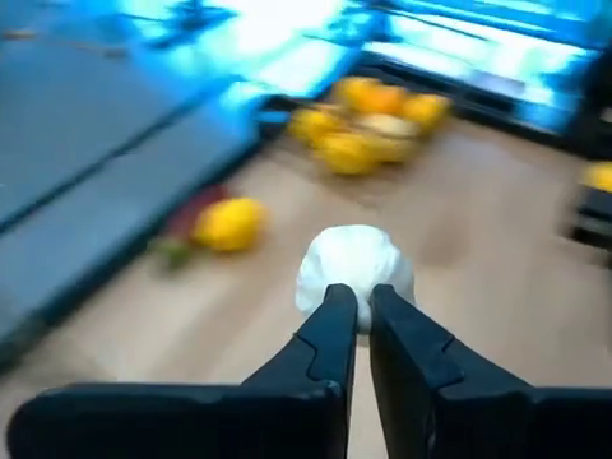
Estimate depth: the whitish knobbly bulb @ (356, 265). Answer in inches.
Close to 4.6 inches.
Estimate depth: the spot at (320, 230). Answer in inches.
Close to 18.3 inches.
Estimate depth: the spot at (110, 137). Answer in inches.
Close to 78.4 inches.
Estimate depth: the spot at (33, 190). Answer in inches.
Close to 68.9 inches.
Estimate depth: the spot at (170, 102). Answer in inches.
Close to 86.0 inches.
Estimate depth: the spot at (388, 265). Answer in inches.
Close to 4.6 inches.
